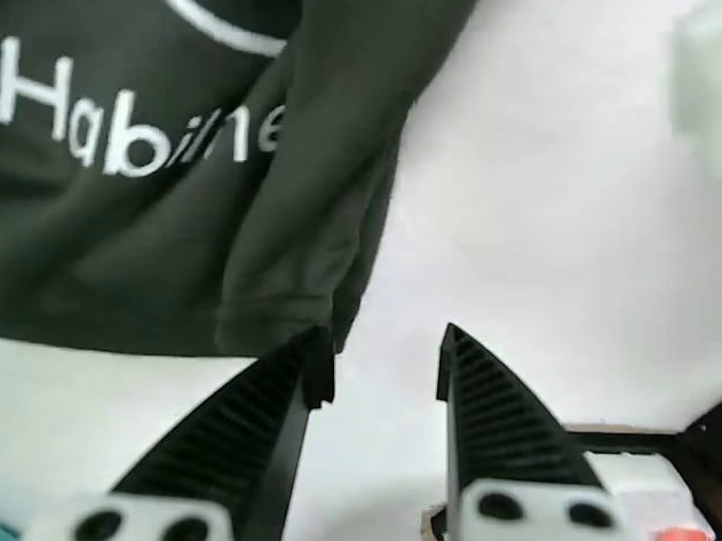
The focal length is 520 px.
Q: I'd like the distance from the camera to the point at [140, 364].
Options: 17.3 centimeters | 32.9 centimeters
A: 17.3 centimeters
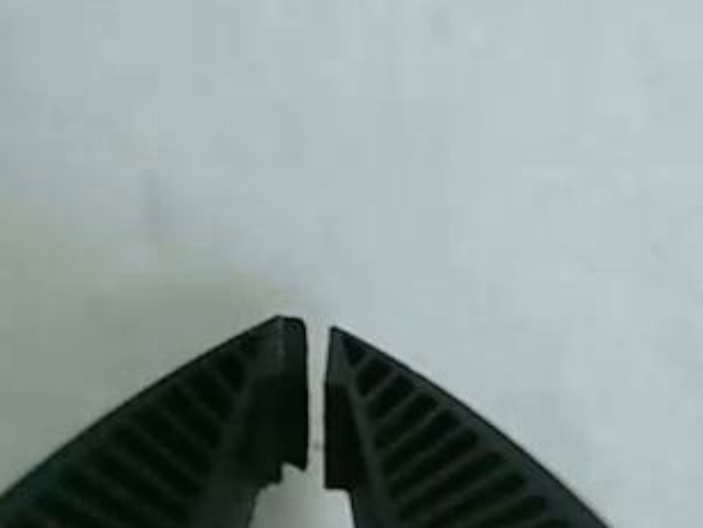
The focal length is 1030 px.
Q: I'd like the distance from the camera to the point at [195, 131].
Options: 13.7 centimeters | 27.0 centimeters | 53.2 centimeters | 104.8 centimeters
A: 13.7 centimeters
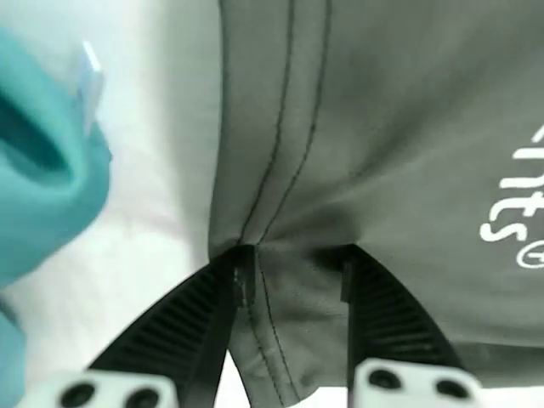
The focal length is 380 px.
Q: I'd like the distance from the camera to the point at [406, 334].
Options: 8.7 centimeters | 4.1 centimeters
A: 8.7 centimeters
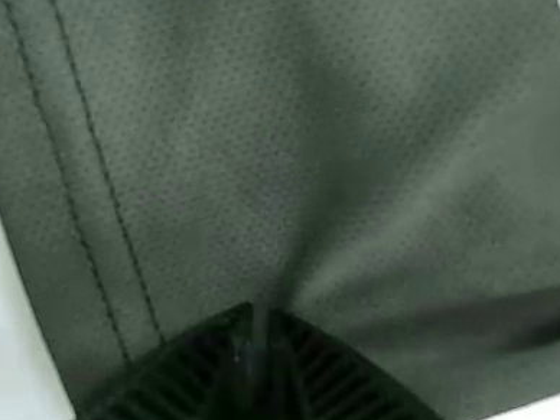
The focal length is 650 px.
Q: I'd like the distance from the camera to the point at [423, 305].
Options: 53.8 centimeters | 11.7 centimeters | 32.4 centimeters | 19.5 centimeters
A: 11.7 centimeters
